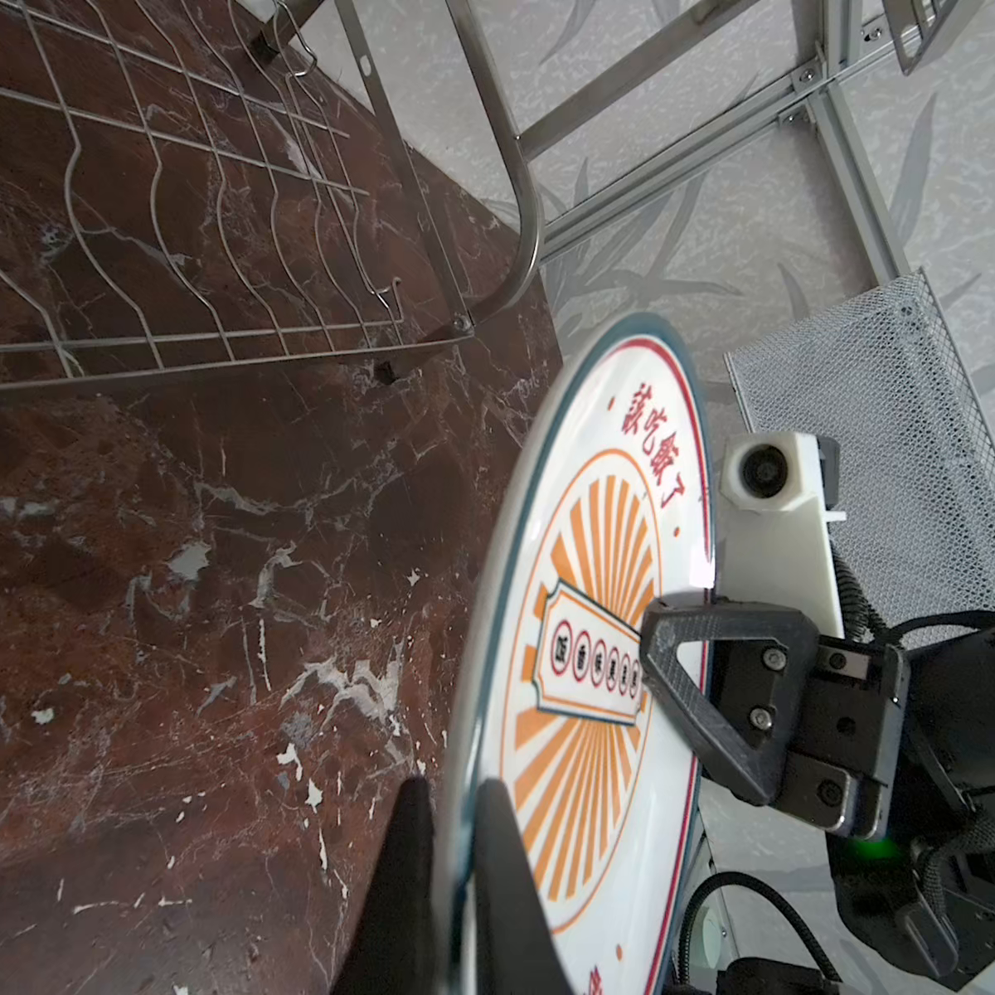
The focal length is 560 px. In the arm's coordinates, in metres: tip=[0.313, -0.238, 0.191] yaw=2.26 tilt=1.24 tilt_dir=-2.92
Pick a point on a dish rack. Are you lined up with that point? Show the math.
Dish rack: at (152, 163)
Spot straight below the gripper: (28, 840)
Gap right in the image ≈ -0.049 m, after correcting for the viewing angle (in raw pixels, the point is right of the landing spot)
Gap up in the image ≈ 0.294 m
Image right, in the arm's axes = (cos(yaw), sin(yaw)) = (cos(2.26), sin(2.26)) = (-0.636, 0.772)
Image up, in the arm's axes = (-sin(yaw), cos(yaw)) = (-0.772, -0.636)
Move = gap right × image right + gap up × image up = -0.049 × (-0.636, 0.772) + 0.294 × (-0.772, -0.636) = (-0.196, -0.225) m
Target = tip + move = (0.313, -0.238) + (-0.196, -0.225) = (0.117, -0.463) m
Distance to move = √((-0.196)² + (-0.225)²) = 0.298 m
Lined up (within 0.02 m)? 0.298 ≥ 0.02, so no
